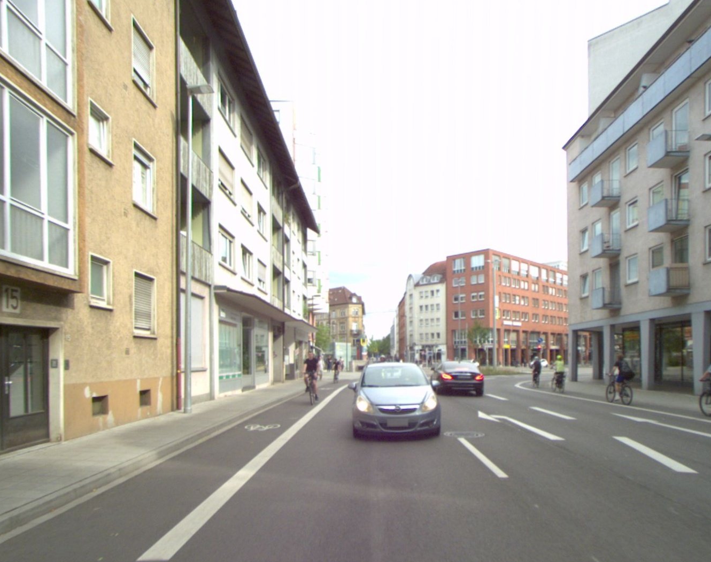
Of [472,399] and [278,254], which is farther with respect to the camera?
[278,254]

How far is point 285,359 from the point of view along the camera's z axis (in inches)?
1164

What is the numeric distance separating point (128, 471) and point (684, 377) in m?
26.7

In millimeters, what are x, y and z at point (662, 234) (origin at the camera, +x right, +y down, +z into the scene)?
(13068, -1858, 21044)

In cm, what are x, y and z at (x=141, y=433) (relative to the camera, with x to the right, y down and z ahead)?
(-451, 323, 994)

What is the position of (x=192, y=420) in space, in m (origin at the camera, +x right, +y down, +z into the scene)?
(-4.10, 3.53, 11.92)

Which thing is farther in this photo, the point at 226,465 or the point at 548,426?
the point at 548,426

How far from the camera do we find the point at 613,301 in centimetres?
2622

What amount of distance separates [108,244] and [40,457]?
4450 mm

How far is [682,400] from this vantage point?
62.1 ft

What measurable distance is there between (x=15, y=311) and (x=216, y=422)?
5.45 m

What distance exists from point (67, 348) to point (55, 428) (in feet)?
4.62

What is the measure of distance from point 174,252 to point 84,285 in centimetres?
454

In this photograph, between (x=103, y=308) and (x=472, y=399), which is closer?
(x=103, y=308)

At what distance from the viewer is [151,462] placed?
733cm

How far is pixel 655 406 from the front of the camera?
17362 mm

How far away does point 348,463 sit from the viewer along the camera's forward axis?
7.40 m

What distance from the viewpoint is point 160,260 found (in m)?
12.7

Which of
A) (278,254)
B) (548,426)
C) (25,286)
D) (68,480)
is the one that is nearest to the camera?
(68,480)

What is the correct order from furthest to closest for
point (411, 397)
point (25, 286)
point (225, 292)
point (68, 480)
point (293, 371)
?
point (293, 371)
point (225, 292)
point (411, 397)
point (25, 286)
point (68, 480)

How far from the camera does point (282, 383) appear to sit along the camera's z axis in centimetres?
2878

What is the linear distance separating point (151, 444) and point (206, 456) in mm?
1344

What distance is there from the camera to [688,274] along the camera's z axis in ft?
65.1
